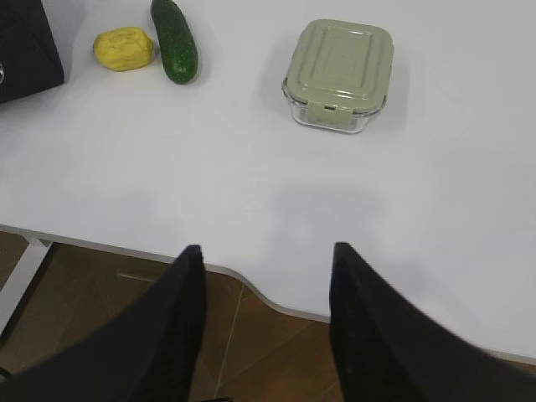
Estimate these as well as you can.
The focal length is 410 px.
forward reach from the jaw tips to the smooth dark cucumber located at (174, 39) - 42 cm
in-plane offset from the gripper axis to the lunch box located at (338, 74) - Right: 8 cm; up: 0 cm
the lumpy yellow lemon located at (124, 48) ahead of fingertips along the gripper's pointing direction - 41 cm
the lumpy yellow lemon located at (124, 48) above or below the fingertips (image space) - Above
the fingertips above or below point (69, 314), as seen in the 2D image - Above
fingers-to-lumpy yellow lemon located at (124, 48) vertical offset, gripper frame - Up: 2 cm
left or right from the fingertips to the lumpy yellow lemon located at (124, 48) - Left
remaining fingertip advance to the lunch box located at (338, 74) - 33 cm
